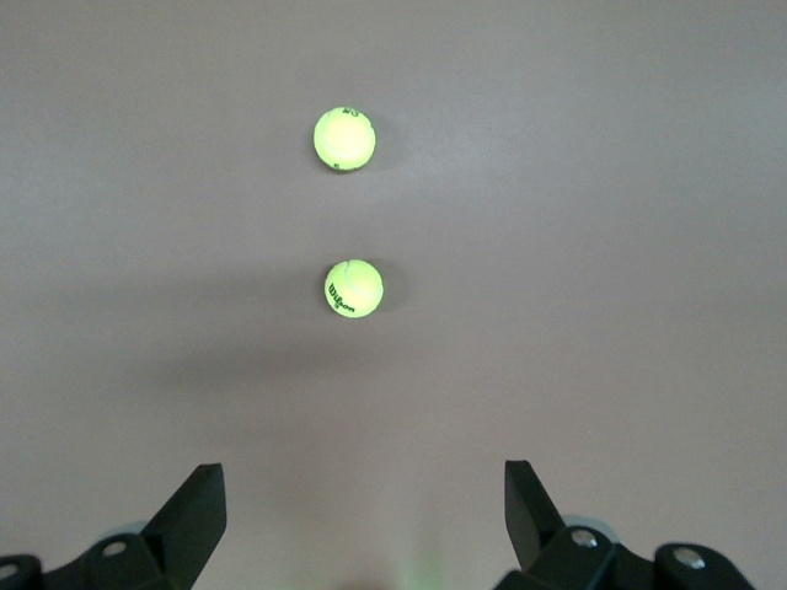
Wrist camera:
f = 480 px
- Could you tell me the width of the tennis ball near (x=353, y=283) in mm? Tell me briefly.
- Approximately 66mm.
- What's the depth of the tennis ball near (x=353, y=283) in this frame in mm? Tell me briefly.
- 535mm from the camera.
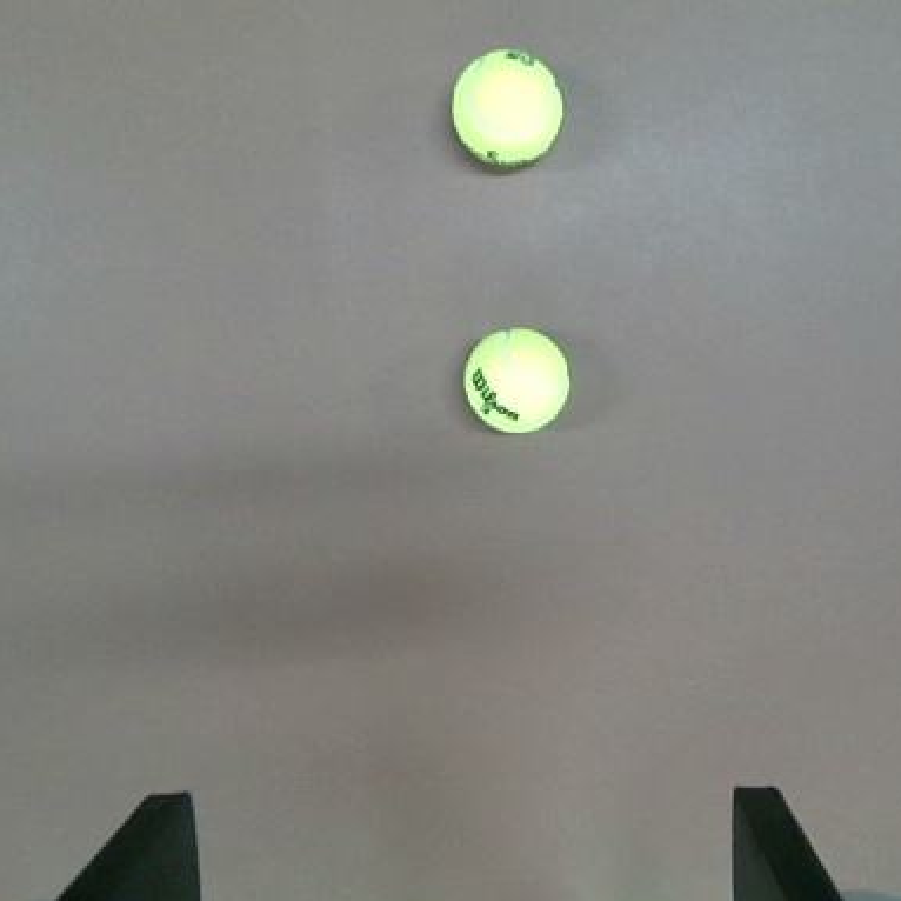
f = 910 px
- What's the depth of the tennis ball near (x=506, y=99) in this frame in mm? Tell me briefly.
- 539mm from the camera.
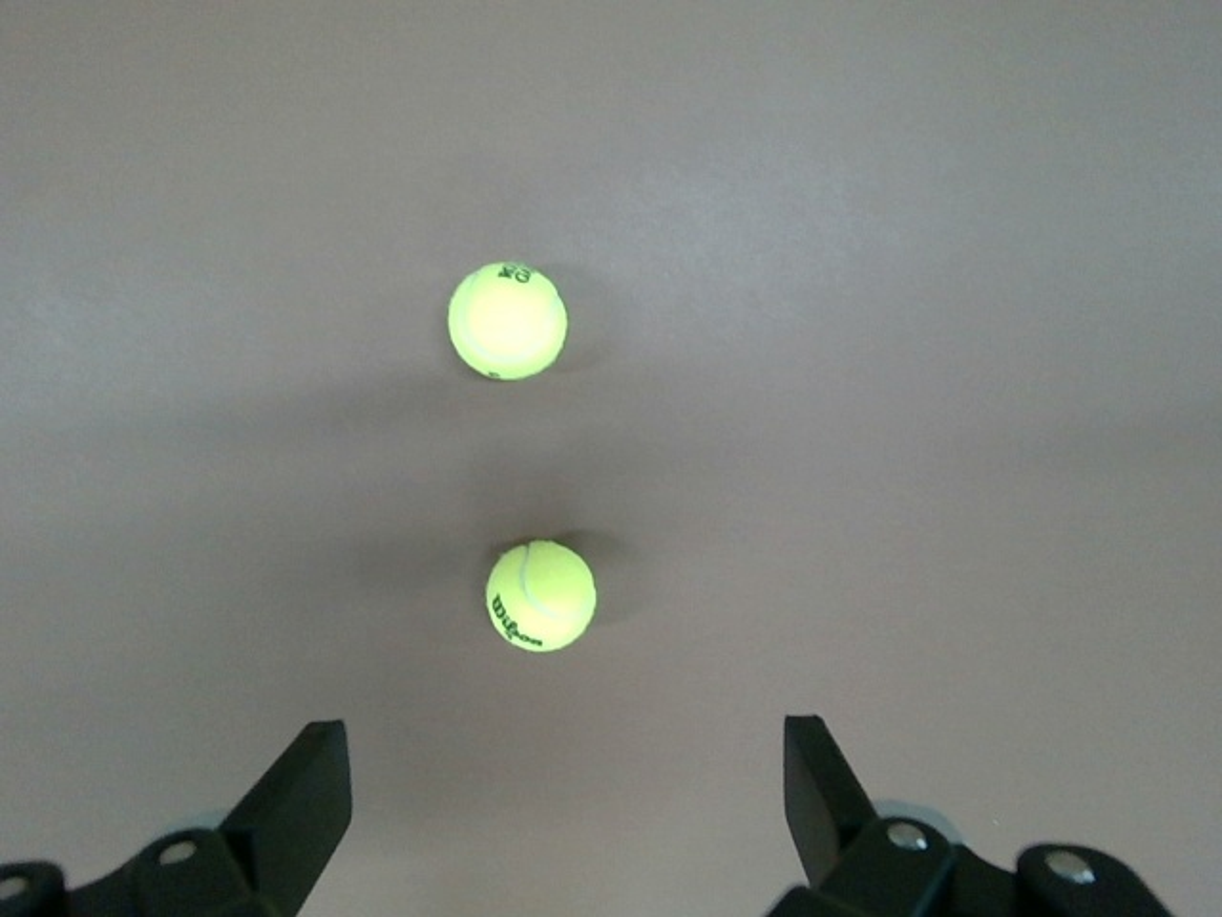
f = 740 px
- What's the depth of the tennis ball near (x=506, y=310) in this frame in mm? Tell me briefly.
- 403mm from the camera.
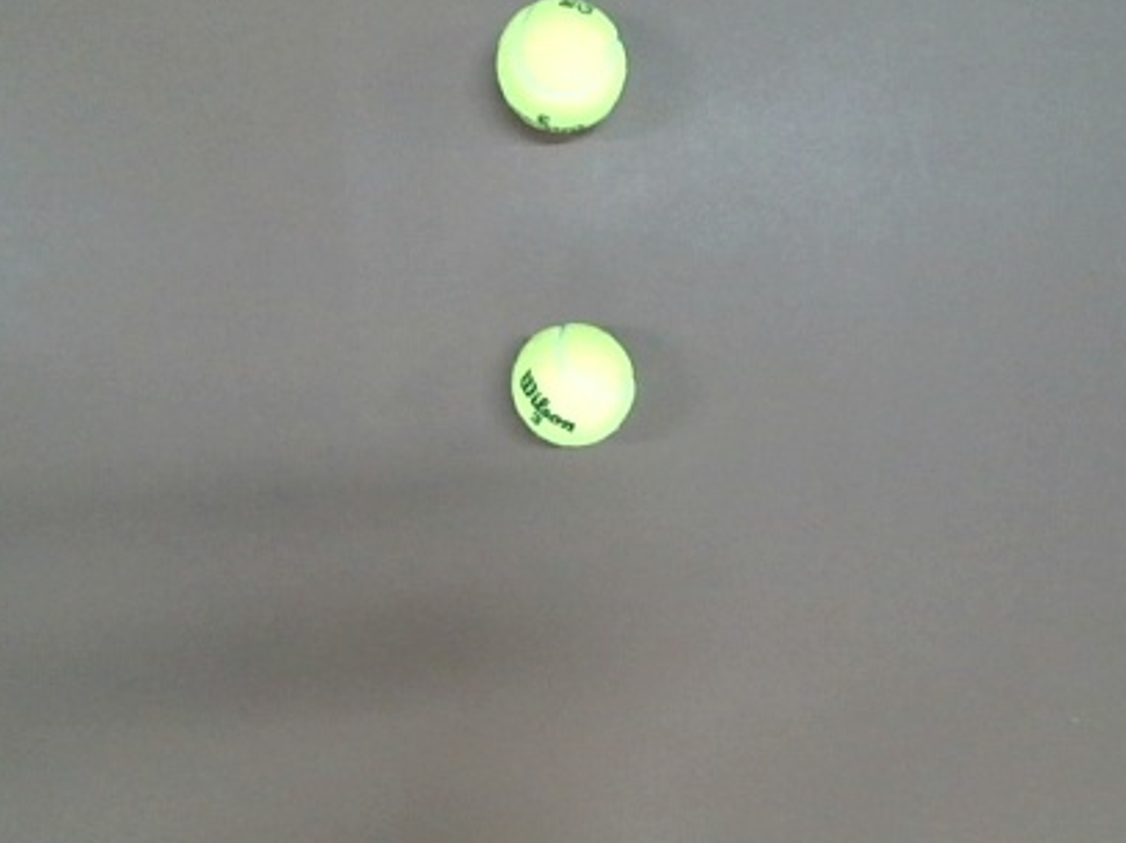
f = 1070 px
- What's the depth of the tennis ball near (x=560, y=59) in this frame in mm? Tell me briefly.
- 540mm from the camera.
